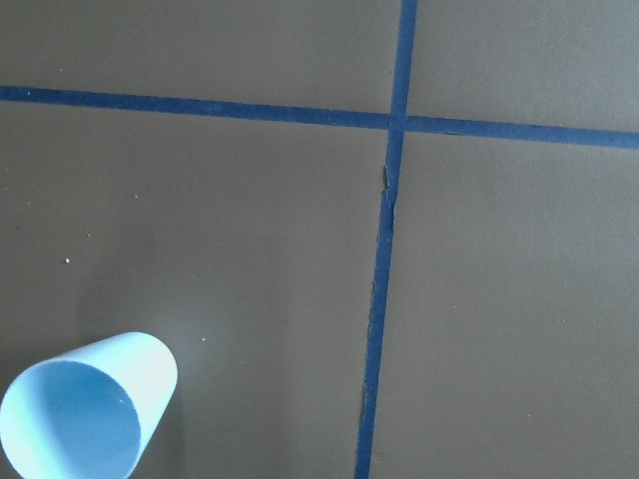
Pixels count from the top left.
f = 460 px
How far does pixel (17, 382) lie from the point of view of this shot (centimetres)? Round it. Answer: ~24 cm
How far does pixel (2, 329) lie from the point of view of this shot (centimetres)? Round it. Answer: ~32 cm
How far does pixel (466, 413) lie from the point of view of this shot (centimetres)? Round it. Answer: ~31 cm
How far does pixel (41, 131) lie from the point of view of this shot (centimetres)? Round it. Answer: ~31 cm
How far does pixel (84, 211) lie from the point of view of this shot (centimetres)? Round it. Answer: ~31 cm
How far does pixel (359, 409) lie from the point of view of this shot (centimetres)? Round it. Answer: ~32 cm
